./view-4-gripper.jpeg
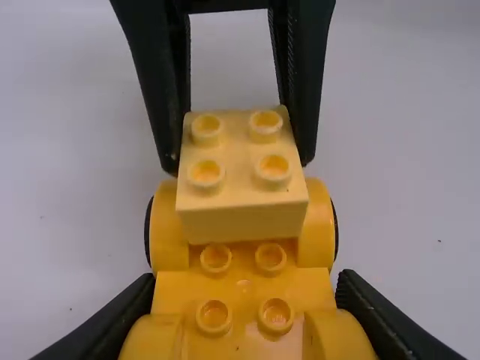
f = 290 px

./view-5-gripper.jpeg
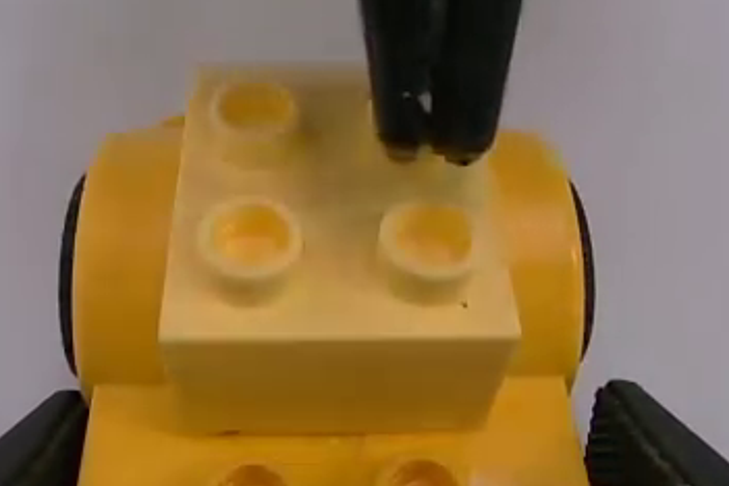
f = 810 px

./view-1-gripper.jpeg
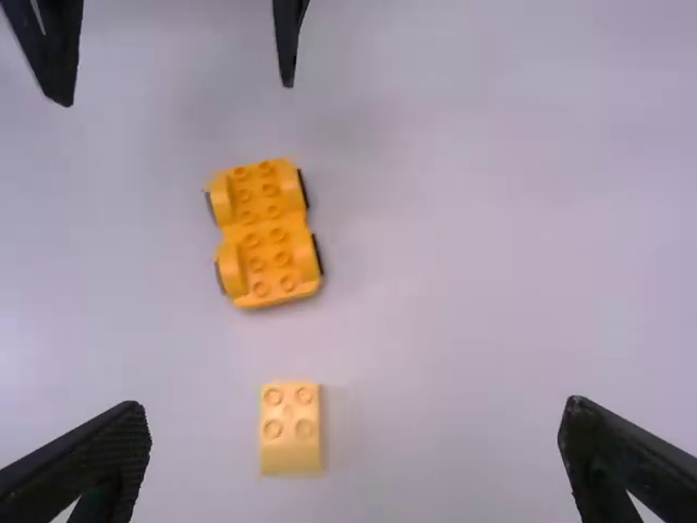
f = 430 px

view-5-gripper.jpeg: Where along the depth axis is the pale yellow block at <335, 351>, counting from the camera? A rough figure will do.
7 cm, roughly.
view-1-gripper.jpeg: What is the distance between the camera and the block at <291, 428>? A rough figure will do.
Roughly 22 cm from the viewpoint.
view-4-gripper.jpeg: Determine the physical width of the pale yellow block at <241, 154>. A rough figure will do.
3 cm or so.
